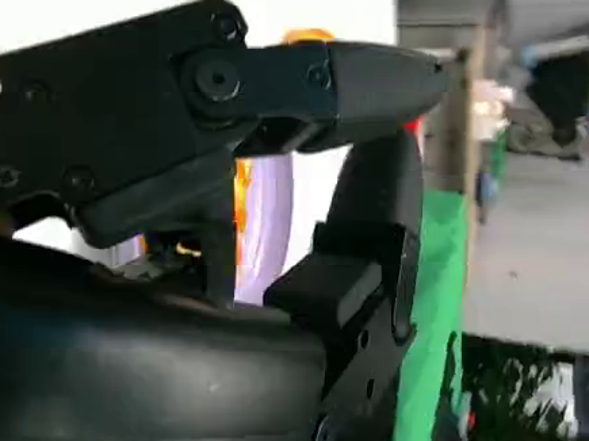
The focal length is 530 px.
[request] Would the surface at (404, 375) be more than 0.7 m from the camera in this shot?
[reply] Yes
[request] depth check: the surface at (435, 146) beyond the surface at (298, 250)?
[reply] Yes
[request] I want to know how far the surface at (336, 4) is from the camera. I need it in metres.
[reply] 0.563 m
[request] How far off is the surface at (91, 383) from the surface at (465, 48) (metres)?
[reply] 2.039 m
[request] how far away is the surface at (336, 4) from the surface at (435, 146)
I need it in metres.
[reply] 1.497 m
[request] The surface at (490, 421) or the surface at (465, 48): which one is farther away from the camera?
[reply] The surface at (490, 421)
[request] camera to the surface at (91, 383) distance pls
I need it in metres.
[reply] 0.057 m
